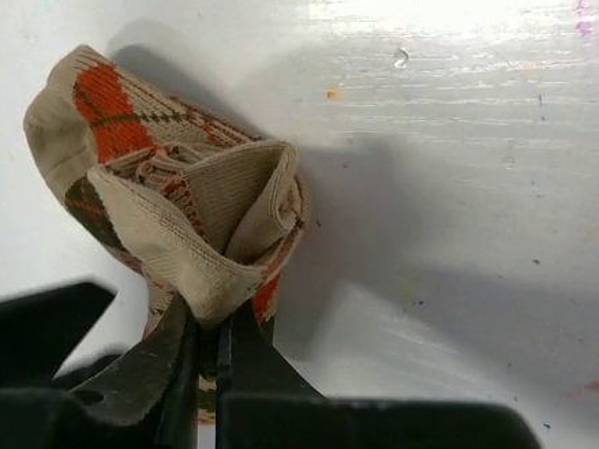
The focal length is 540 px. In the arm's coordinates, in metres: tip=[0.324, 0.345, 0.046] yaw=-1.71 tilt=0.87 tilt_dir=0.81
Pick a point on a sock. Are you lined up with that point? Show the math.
Sock: pixel (198, 201)
Going straight down, the gripper lands at: (292, 260)
Error right in the picture ≈ 0.003 m
Error up in the picture ≈ 0.032 m
Picture right, in the arm's axes = (cos(yaw), sin(yaw)) = (cos(-1.71), sin(-1.71)) = (-0.139, -0.990)
Picture up, in the arm's axes = (-sin(yaw), cos(yaw)) = (0.990, -0.139)
Move = error right * picture right + error up * picture up = 0.003 * (-0.139, -0.990) + 0.032 * (0.990, -0.139) = (0.031, -0.007) m
Goal = tip + move = (0.324, 0.345) + (0.031, -0.007) = (0.355, 0.338) m
Length of the move = sqrt(0.031^2 + (-0.007)^2) = 0.032 m
Lined up (within 0.02 m)? 0.032 >= 0.02, so no
